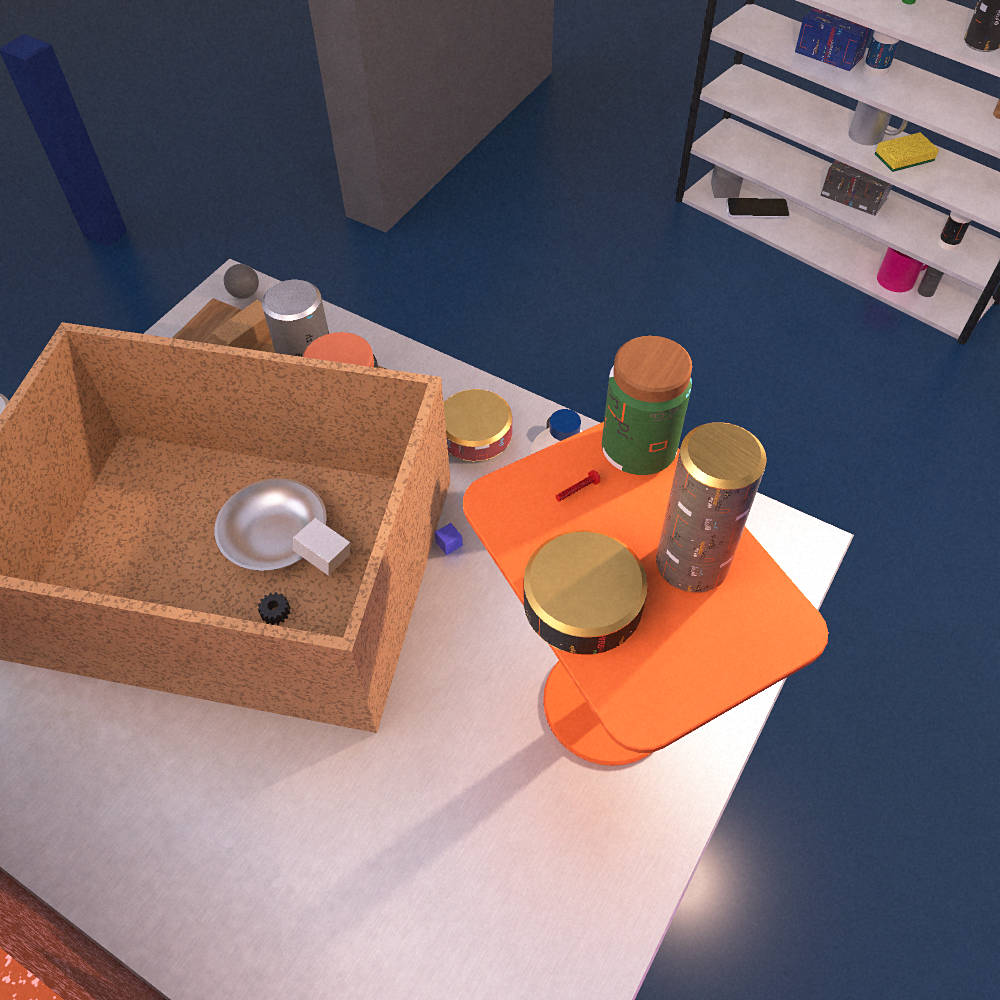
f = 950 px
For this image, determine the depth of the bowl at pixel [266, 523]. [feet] roughly 3.4 ft
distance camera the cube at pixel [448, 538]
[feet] roughly 3.3 ft
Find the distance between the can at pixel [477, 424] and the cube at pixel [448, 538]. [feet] roughly 0.5 ft
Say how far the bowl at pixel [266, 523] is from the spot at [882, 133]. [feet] roughly 5.5 ft
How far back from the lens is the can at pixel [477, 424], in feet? roughly 3.5 ft
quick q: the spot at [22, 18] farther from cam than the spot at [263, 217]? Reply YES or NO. YES
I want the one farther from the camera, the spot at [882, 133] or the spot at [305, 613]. the spot at [882, 133]
